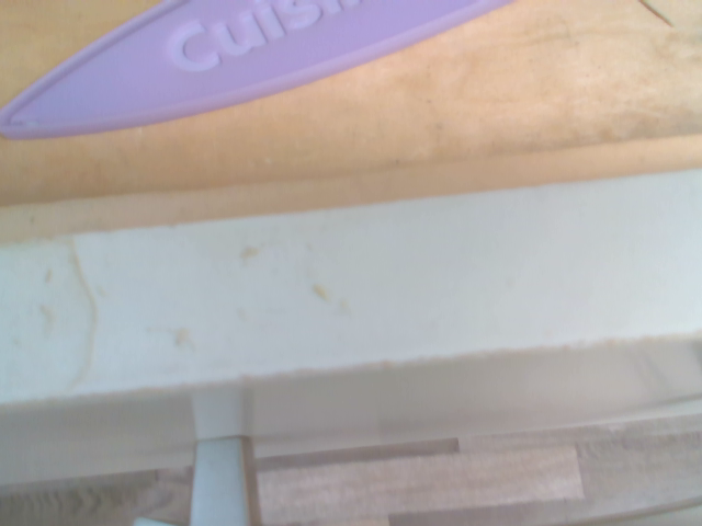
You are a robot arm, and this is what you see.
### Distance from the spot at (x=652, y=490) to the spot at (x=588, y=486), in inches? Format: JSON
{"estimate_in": 3.0}

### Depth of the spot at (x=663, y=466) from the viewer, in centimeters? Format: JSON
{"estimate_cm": 81.3}

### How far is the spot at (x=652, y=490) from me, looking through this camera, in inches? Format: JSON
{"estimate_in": 31.8}

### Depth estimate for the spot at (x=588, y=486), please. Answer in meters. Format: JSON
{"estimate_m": 0.809}

